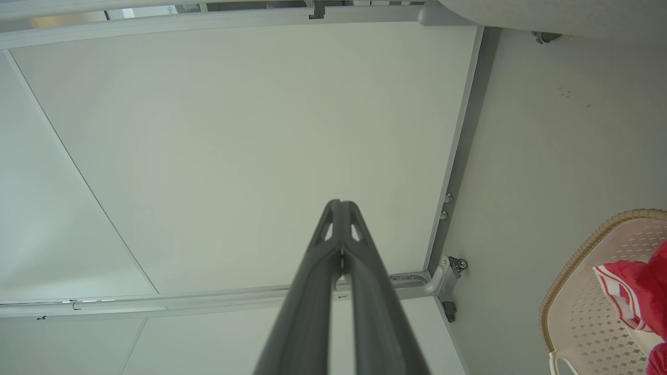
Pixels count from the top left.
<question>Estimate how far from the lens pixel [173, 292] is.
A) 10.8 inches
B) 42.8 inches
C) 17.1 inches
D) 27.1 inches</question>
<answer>B) 42.8 inches</answer>
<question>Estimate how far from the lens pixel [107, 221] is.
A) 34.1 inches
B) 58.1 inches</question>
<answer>A) 34.1 inches</answer>
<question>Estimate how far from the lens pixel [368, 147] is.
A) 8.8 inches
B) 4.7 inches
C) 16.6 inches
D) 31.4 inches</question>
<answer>D) 31.4 inches</answer>
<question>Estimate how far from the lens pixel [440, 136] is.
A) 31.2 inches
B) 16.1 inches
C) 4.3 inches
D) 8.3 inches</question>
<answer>A) 31.2 inches</answer>
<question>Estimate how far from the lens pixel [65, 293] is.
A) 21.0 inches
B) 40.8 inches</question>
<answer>B) 40.8 inches</answer>
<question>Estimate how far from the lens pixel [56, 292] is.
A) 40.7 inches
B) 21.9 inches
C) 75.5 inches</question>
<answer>A) 40.7 inches</answer>
